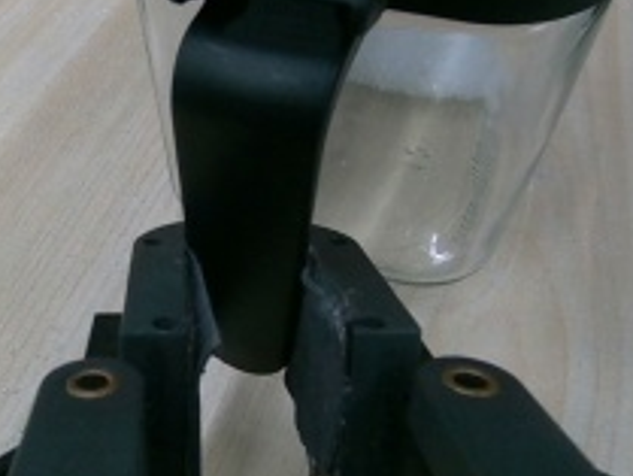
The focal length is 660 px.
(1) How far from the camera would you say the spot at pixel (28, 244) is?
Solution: 6 inches
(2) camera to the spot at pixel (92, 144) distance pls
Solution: 7 inches
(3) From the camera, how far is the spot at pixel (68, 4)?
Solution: 8 inches
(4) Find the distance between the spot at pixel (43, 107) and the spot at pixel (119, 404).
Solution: 5 inches
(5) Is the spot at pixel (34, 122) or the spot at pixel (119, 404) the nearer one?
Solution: The spot at pixel (119, 404)
